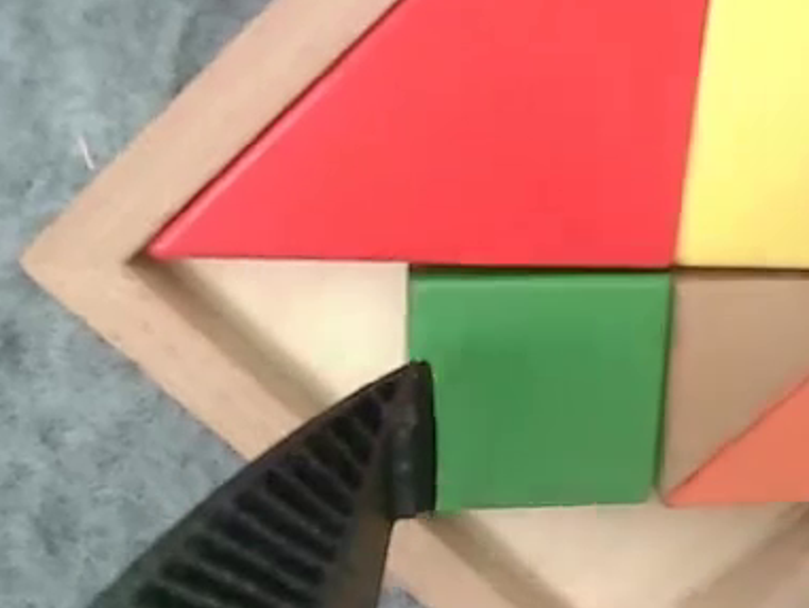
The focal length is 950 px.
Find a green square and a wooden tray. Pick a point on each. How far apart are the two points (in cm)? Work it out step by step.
Green square: pixel (538, 385), depth ~ 13.6 cm
Wooden tray: pixel (325, 24), depth ~ 11.9 cm
Offset across the image ~ 5.5 cm
Depth offset = 13.6 - 11.9 = 1.7 cm
Straight-line distance = sqrt(offset across the image**2 + depth offset**2) = sqrt(5.5**2 + 1.7**2) = 5.8 cm
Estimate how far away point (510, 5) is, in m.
0.119
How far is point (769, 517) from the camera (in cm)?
16.0
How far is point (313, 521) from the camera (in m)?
0.102
